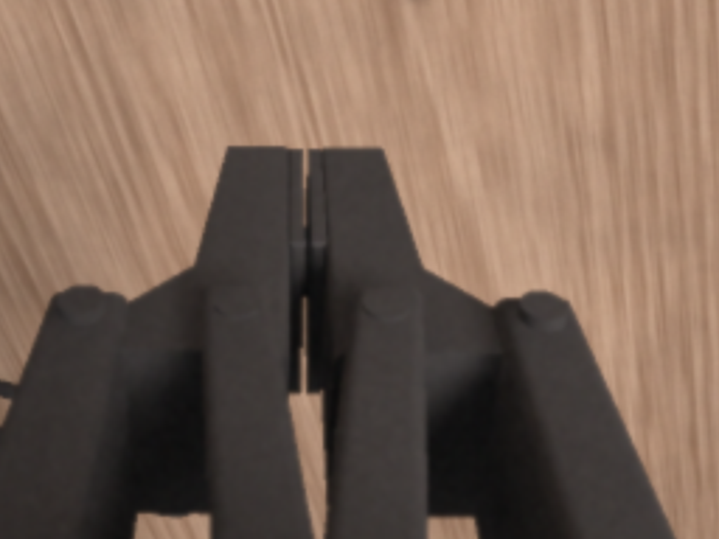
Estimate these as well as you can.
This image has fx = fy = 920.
Question: I need to know if the spot at <512, 290> is closer than 50 centimetres to the camera. Write 1 for yes and 0 for no.
Answer: 1

Question: how far away is the spot at <147, 32> from the spot at <512, 290>
(in centimeters) Tell me briefly.
Answer: About 16.7 centimetres apart.

Question: what is distance of the spot at <105, 181> to the camera
(in centimeters) Tell me briefly.
Answer: Its depth is about 32.2 centimetres.

